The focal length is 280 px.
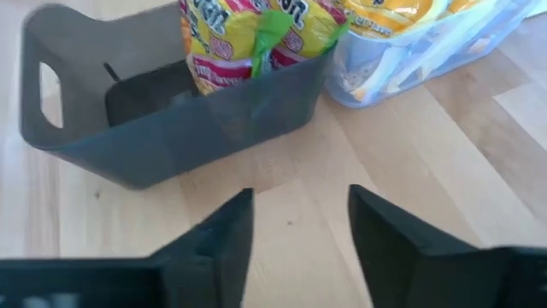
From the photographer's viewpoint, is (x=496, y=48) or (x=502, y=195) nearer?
(x=502, y=195)

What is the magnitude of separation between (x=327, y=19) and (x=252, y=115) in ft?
0.252

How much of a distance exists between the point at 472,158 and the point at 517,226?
55mm

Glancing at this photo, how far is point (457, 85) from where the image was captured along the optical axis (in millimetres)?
254

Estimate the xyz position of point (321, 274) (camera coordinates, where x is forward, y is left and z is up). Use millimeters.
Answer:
(184, -32, -78)

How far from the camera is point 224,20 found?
145 mm

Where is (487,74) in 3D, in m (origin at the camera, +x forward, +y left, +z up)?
(0.259, -0.201, 0.077)

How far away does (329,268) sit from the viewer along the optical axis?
7.29 inches

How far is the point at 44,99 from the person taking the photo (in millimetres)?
269

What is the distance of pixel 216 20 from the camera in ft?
0.480

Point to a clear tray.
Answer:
(402, 64)

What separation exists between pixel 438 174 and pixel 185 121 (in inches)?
7.50

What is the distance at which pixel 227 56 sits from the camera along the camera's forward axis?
0.162 metres

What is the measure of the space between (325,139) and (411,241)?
6.75 inches

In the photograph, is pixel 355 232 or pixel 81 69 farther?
pixel 81 69

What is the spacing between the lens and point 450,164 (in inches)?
8.54

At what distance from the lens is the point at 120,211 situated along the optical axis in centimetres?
21.1

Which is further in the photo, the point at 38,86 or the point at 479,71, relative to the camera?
the point at 479,71
